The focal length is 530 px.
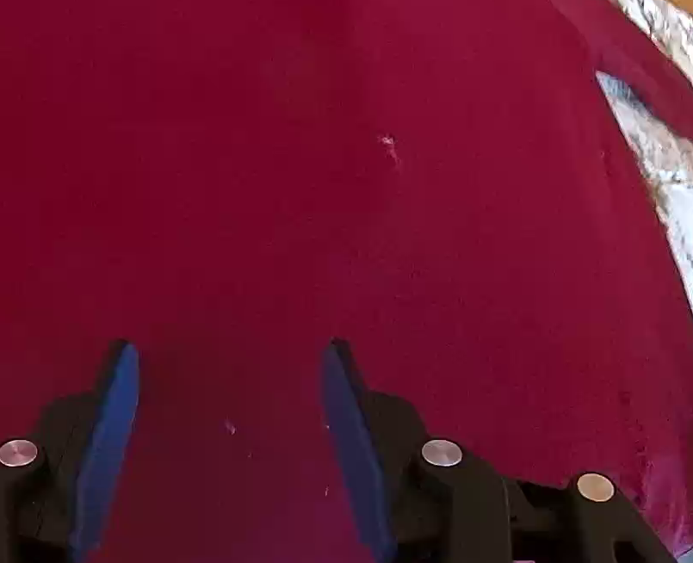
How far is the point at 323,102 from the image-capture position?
0.622 feet

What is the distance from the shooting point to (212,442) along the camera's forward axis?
0.432 feet

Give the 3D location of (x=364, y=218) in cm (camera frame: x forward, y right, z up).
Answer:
(17.8, 0.6, 2.1)

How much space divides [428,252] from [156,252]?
0.091 metres

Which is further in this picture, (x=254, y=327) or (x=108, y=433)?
(x=254, y=327)

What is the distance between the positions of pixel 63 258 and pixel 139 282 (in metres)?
0.023

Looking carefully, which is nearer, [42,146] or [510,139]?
[42,146]

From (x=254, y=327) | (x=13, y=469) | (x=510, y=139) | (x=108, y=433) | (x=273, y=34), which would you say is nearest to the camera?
(x=13, y=469)

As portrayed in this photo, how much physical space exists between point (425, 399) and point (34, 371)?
0.374 ft

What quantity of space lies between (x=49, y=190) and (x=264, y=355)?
7.8cm

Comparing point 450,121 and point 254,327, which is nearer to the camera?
point 254,327

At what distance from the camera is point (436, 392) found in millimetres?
167

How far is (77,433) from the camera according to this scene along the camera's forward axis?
0.258 ft

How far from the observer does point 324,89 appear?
0.632 feet

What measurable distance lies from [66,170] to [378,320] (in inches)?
4.16

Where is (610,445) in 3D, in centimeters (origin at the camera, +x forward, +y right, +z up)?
(19.7, 11.4, -7.0)

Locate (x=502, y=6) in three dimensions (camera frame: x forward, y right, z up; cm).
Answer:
(27.6, 10.0, 15.6)

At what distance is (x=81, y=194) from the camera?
139 millimetres

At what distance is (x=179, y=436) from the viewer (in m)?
0.129

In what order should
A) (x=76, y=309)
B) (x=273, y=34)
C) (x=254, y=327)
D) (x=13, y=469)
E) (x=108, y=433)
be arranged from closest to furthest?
(x=13, y=469) → (x=108, y=433) → (x=76, y=309) → (x=254, y=327) → (x=273, y=34)

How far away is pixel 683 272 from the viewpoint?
321 millimetres

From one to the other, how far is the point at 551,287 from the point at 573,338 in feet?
0.076

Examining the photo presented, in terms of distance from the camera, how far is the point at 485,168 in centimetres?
21.1
